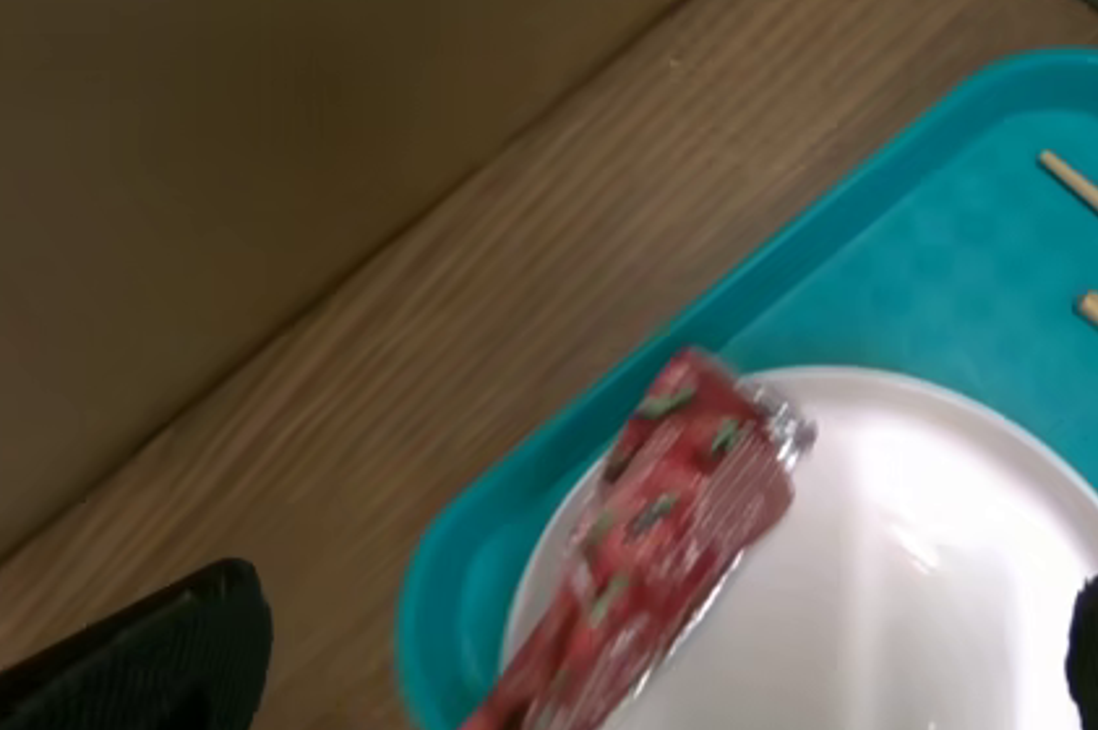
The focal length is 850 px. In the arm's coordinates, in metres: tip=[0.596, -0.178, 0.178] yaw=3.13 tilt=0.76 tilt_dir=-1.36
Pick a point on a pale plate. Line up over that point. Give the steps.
Pale plate: pixel (869, 660)
Spot straight below the gripper: (782, 571)
Offset right in the picture ~ 0.025 m
Offset up in the picture ~ -0.025 m
Picture right, in the arm's axes = (cos(yaw), sin(yaw)) = (cos(3.13), sin(3.13)) = (-1.000, 0.012)
Picture up, in the arm's axes = (-sin(yaw), cos(yaw)) = (-0.012, -1.000)
Move = offset right * picture right + offset up * picture up = 0.025 * (-1.000, 0.012) + (-0.025) * (-0.012, -1.000) = (-0.025, 0.025) m
New position = tip + move = (0.596, -0.178) + (-0.025, 0.025) = (0.571, -0.153) m
Distance to move = sqrt((-0.025)**2 + 0.025**2) = 0.035 m
Lined up before the move (within 0.02 m)? 0.035 >= 0.02, so no
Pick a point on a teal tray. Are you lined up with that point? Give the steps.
Teal tray: pixel (921, 277)
Spot straight below the gripper: (782, 571)
Offset right in the picture ~ 0.047 m
Offset up in the picture ~ 0.091 m
Picture right, in the arm's axes = (cos(yaw), sin(yaw)) = (cos(3.13), sin(3.13)) = (-1.000, 0.012)
Picture up, in the arm's axes = (-sin(yaw), cos(yaw)) = (-0.012, -1.000)
Move = offset right * picture right + offset up * picture up = 0.047 * (-1.000, 0.012) + 0.091 * (-0.012, -1.000) = (-0.048, -0.090) m
New position = tip + move = (0.596, -0.178) + (-0.048, -0.090) = (0.548, -0.268) m
Distance to move = sqrt((-0.048)**2 + (-0.090)**2) = 0.102 m
Lined up (within 0.02 m)? 0.102 >= 0.02, so no
